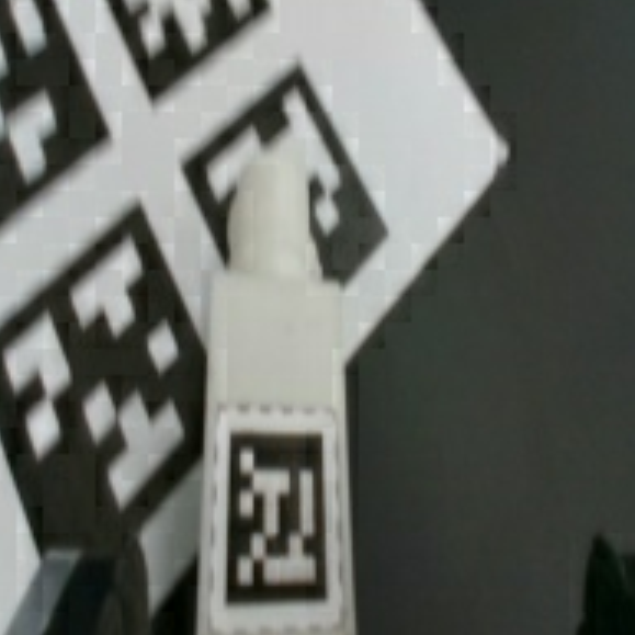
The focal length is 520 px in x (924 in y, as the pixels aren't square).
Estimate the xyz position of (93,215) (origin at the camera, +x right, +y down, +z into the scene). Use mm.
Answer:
(-64, -16, 151)

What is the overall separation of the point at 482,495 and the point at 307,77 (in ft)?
0.313

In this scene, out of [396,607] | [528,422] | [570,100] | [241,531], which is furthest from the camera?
[570,100]

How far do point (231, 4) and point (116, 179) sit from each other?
5.4 cm

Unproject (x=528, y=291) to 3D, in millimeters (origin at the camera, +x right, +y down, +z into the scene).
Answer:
(69, -5, 168)

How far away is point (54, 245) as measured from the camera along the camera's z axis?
14.7 centimetres

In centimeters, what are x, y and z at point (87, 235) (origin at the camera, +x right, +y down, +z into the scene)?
(-6.5, -1.3, 14.9)

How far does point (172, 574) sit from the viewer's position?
12.8 centimetres

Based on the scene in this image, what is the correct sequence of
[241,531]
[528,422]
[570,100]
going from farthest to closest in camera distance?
[570,100]
[528,422]
[241,531]

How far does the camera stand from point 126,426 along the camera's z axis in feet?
0.446

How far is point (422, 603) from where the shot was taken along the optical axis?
0.441ft

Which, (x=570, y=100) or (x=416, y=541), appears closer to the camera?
(x=416, y=541)

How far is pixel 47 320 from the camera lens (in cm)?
14.1

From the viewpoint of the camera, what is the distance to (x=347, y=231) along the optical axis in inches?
6.43

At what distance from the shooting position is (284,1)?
0.609 ft

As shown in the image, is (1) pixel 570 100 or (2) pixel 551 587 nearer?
(2) pixel 551 587

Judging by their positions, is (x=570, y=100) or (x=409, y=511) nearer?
(x=409, y=511)

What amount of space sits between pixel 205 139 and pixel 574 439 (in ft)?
0.408

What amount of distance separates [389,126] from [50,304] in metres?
0.108

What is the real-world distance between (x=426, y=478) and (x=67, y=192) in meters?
0.112

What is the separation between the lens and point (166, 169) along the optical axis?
0.159m

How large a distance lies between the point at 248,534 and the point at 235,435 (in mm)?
12

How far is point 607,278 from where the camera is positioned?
0.175 metres
